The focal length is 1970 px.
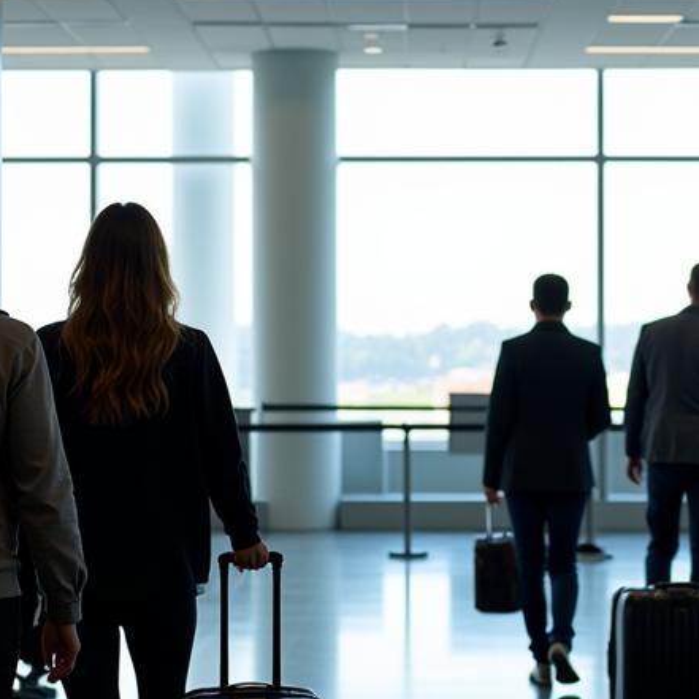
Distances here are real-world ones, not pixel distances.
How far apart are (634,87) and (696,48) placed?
8.25 ft

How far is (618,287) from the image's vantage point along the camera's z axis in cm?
1780

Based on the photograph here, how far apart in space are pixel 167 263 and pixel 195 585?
0.78 meters

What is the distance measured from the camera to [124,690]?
354 inches

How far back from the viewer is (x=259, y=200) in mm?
16028

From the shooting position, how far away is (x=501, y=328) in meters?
18.0

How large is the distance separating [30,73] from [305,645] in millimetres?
9431

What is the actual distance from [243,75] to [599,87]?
10.5 ft

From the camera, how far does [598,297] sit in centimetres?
1778

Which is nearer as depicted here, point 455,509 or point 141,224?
point 141,224

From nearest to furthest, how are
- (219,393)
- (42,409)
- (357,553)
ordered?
(42,409)
(219,393)
(357,553)

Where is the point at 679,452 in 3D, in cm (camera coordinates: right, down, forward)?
(139, 43, 824)

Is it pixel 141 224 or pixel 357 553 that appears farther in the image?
pixel 357 553

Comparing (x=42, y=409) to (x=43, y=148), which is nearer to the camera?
(x=42, y=409)

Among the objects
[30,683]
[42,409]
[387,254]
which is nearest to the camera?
[42,409]

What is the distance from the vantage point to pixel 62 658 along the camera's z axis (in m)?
3.95

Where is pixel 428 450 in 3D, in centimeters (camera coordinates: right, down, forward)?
(70, 89, 1728)

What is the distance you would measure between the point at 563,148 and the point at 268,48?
10.8 feet

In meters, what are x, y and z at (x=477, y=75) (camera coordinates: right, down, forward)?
(1.16, -2.46, 17.80)

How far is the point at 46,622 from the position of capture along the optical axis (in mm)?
3957

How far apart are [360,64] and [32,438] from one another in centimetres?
1294

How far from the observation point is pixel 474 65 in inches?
654

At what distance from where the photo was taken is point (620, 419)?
18669mm
